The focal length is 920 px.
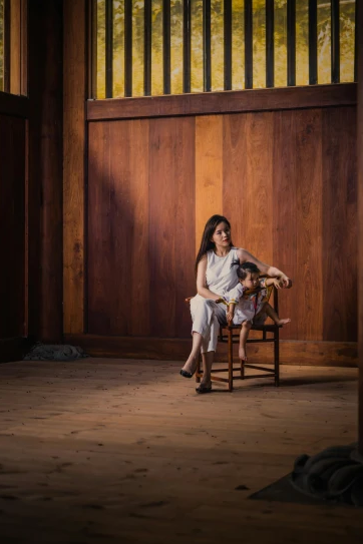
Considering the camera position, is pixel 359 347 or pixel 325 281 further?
pixel 325 281

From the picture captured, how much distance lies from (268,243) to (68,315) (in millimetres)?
1661

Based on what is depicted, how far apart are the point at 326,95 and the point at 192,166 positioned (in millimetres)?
1096

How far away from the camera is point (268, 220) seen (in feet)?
21.2

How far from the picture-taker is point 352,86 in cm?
619

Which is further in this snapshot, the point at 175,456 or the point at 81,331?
the point at 81,331

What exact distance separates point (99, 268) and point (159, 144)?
104 centimetres

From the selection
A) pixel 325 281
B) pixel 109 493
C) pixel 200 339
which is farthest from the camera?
pixel 325 281

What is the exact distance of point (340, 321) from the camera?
627 cm

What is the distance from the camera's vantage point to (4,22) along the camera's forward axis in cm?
666

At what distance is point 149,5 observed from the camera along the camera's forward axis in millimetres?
6760

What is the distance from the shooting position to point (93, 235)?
6.97 m

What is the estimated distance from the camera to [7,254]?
6.64m

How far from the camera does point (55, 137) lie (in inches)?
276

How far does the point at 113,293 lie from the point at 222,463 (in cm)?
367

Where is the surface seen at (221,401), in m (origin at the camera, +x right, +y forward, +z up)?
(0.21, 4.84, -0.67)

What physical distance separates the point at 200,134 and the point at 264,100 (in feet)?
1.76

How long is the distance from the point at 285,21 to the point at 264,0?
0.22 metres

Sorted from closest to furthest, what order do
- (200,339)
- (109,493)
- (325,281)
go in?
(109,493) < (200,339) < (325,281)

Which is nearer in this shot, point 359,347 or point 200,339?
point 359,347

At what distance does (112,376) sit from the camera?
19.3ft

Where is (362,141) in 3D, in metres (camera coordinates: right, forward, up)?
(0.58, 2.92, 0.42)

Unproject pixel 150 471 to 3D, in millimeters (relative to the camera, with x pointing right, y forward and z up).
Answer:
(-105, 3215, -688)
